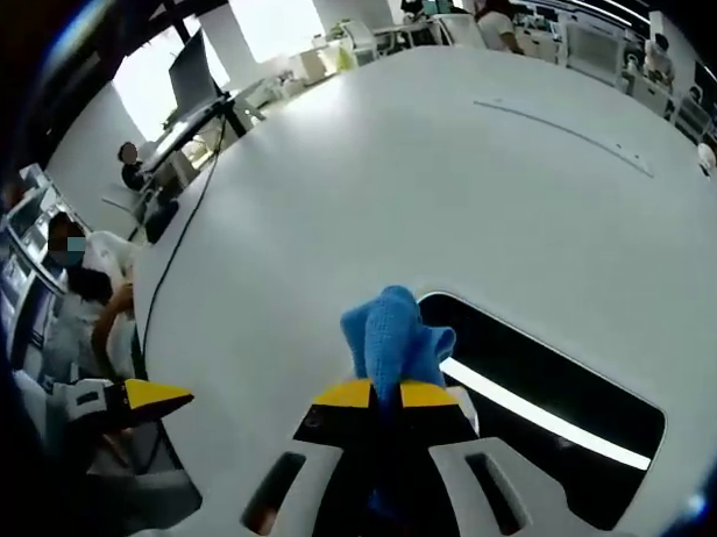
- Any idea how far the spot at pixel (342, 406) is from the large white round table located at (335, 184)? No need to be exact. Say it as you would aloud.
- twenty-two centimetres
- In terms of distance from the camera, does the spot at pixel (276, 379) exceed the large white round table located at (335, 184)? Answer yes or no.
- no
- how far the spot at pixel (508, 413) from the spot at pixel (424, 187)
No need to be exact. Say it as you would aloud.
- nineteen centimetres
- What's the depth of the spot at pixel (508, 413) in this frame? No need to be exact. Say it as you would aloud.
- ten centimetres
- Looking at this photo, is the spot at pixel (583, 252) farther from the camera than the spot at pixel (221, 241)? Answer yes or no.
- no
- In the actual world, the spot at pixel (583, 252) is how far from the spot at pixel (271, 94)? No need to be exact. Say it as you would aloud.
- five hundred twenty centimetres
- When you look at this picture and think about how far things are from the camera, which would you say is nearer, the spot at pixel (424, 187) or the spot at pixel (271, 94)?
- the spot at pixel (424, 187)
